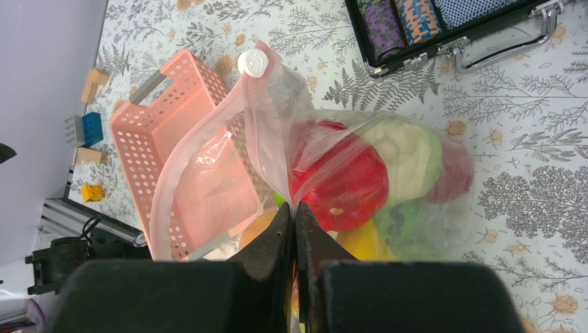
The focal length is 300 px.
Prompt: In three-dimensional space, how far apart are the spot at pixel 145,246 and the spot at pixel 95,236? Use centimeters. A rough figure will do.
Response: 13 centimeters

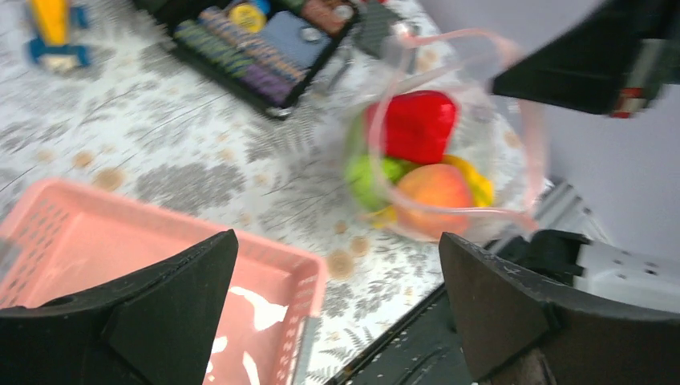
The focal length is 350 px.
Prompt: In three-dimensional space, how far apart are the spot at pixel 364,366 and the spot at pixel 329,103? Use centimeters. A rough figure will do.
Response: 40 centimeters

